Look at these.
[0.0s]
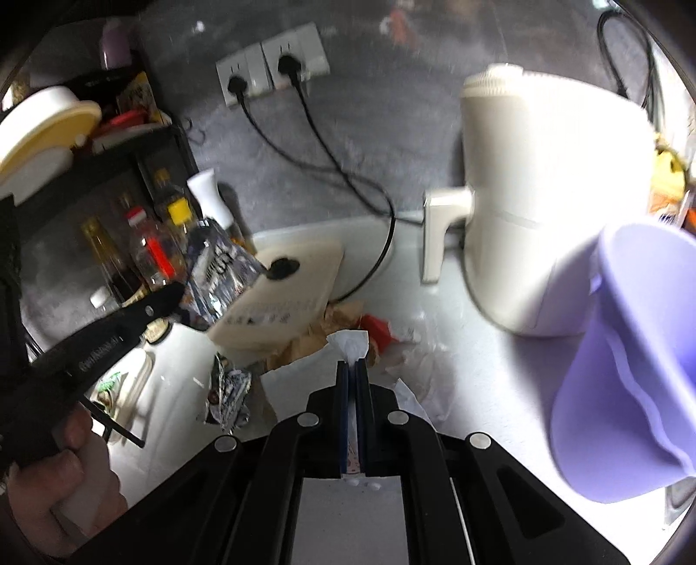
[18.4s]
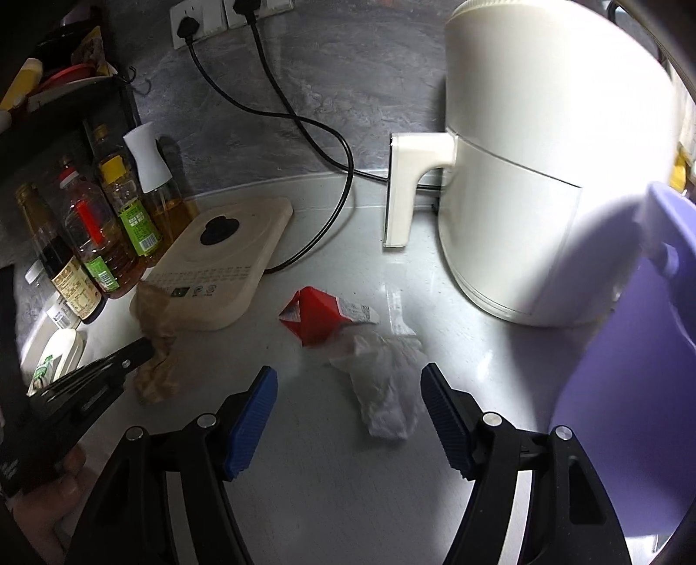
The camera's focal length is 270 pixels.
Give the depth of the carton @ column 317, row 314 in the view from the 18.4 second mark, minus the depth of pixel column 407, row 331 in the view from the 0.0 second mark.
-9.7cm

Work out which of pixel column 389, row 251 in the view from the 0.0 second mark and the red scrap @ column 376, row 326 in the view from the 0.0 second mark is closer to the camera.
the red scrap @ column 376, row 326 in the view from the 0.0 second mark

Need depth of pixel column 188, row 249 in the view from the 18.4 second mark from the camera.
30.1cm

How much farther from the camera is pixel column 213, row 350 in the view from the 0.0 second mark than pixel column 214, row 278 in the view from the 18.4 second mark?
9.8cm

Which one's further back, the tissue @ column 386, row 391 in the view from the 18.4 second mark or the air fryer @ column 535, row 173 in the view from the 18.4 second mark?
the tissue

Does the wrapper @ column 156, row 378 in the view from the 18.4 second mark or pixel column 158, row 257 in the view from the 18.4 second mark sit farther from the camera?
pixel column 158, row 257 in the view from the 18.4 second mark

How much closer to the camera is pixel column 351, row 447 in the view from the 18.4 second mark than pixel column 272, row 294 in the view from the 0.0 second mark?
20.9cm

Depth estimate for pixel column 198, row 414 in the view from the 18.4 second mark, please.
17.9cm

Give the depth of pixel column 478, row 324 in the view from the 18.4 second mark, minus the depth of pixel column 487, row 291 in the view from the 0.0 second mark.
-5.1cm

